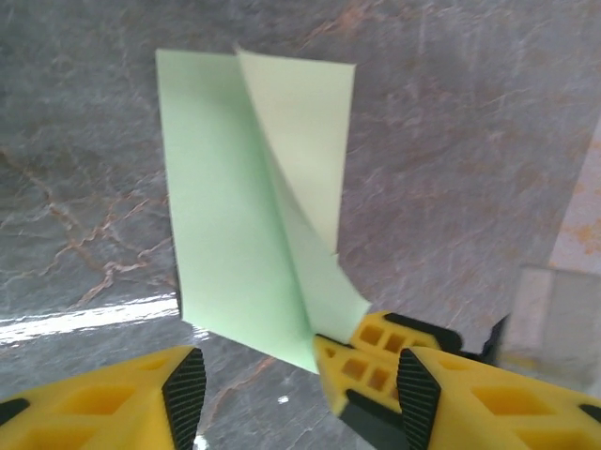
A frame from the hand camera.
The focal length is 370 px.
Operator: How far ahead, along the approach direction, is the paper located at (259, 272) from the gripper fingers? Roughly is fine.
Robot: 84 millimeters
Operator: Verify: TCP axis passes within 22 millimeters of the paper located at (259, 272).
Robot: Nope
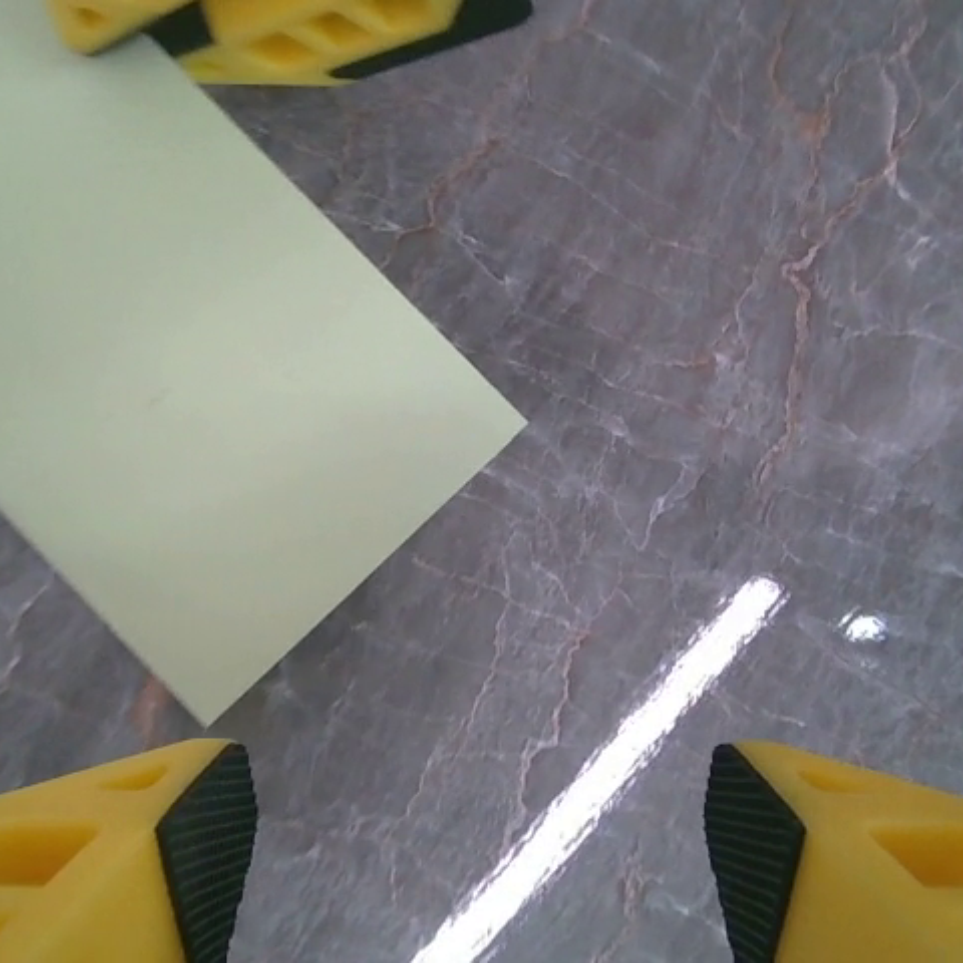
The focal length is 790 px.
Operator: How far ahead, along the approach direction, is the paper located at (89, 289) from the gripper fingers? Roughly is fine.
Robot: 79 millimeters
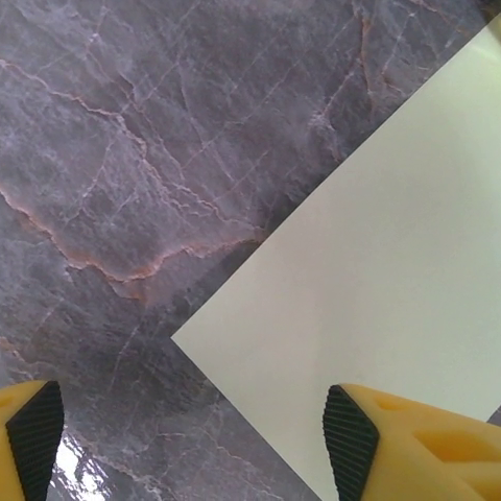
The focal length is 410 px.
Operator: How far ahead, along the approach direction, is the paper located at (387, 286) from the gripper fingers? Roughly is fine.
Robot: 48 millimeters
